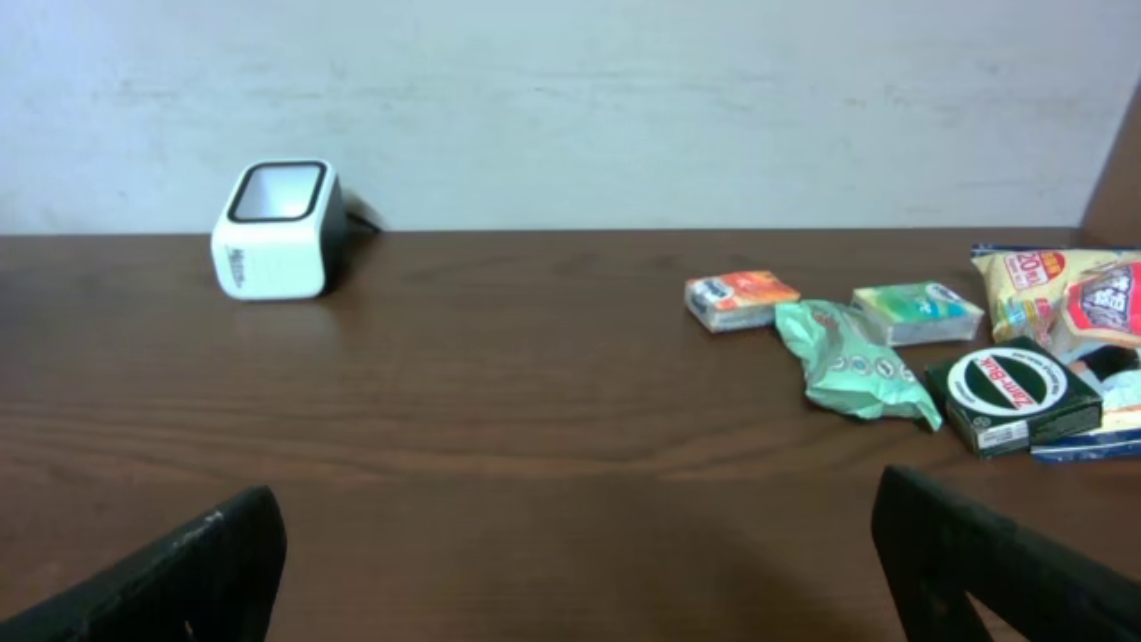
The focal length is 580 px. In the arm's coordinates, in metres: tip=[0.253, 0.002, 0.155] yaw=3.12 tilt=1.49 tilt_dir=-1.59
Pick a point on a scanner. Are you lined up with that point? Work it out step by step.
Scanner: at (277, 229)
Where the gripper would land, going straight down: below the picture
Offset right in the picture ≈ -0.230 m
Offset up in the picture ≈ 0.360 m
Picture right, in the arm's axes = (cos(yaw), sin(yaw)) = (cos(3.12), sin(3.12)) = (-1.000, 0.022)
Picture up, in the arm's axes = (-sin(yaw), cos(yaw)) = (-0.022, -1.000)
Move = offset right × picture right + offset up × picture up = -0.230 × (-1.000, 0.022) + 0.360 × (-0.022, -1.000) = (0.222, -0.365) m
Target = tip + move = (0.253, 0.002) + (0.222, -0.365) = (0.475, -0.363) m
Distance to move = √(0.222² + (-0.365)²) = 0.427 m
Lined up (within 0.02 m)? 0.427 ≥ 0.02, so no
